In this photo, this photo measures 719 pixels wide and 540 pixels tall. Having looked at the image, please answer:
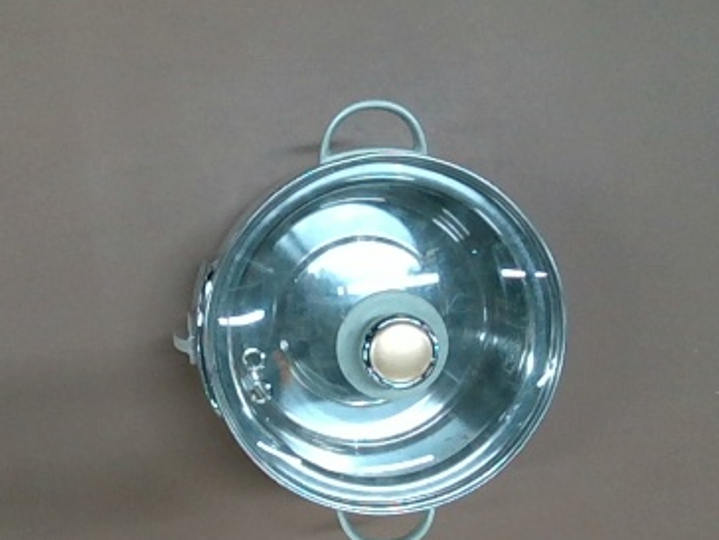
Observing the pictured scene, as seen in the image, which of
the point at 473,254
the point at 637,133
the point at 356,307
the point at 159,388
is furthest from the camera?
the point at 637,133

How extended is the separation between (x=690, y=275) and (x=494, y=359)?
20.9 centimetres

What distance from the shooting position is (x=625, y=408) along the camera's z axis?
2.221 ft

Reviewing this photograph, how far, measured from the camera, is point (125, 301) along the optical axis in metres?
0.610

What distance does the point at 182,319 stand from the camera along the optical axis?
0.618 m

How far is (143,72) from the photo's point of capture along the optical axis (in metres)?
0.605

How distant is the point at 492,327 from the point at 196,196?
255 millimetres

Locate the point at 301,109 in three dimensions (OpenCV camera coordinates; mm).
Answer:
(-48, -127, 625)

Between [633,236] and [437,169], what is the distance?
231 mm

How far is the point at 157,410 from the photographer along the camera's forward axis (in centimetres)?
61.8

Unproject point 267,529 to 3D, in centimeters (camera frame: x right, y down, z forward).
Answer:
(-7.9, 22.2, 63.6)

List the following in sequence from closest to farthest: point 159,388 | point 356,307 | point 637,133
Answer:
point 356,307
point 159,388
point 637,133

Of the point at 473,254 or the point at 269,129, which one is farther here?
the point at 269,129

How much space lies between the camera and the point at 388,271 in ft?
1.962

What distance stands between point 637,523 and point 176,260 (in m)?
0.461

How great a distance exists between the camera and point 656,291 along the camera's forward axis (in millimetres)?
676

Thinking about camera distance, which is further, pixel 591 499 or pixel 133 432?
pixel 591 499

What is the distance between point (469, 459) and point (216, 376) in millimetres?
187

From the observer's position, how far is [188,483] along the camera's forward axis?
0.624m

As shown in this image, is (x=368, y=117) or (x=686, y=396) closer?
(x=368, y=117)

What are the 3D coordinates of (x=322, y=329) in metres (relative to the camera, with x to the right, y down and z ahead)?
(-0.029, 0.046, 0.585)

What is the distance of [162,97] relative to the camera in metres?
0.608

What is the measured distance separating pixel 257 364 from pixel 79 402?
18.3 cm
